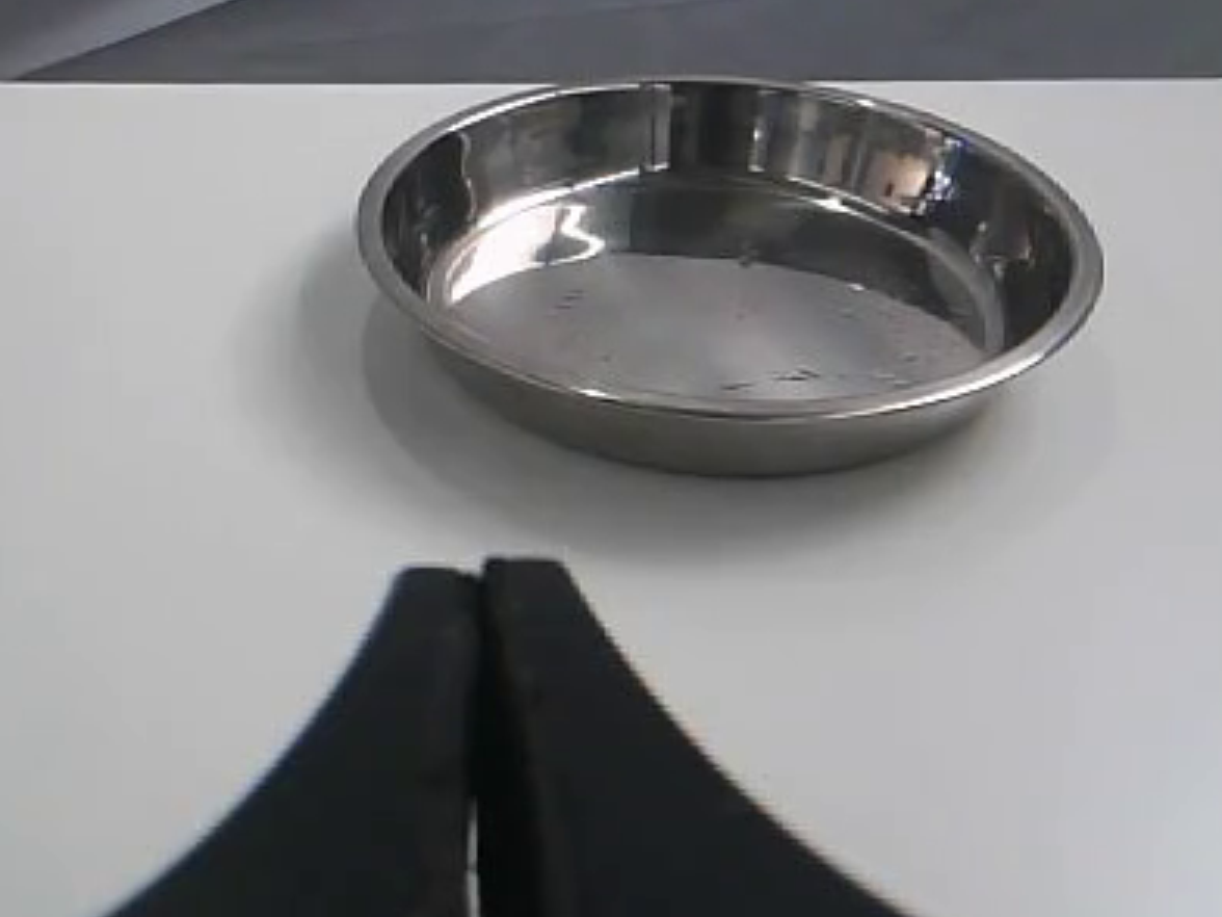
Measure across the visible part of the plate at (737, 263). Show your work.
True span: about 22.1 cm
Edges: (372, 277), (1101, 277)
Apparent span = 1101 - 372 = 729 px
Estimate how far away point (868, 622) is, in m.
0.39
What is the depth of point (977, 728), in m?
0.36
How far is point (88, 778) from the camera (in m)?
0.35
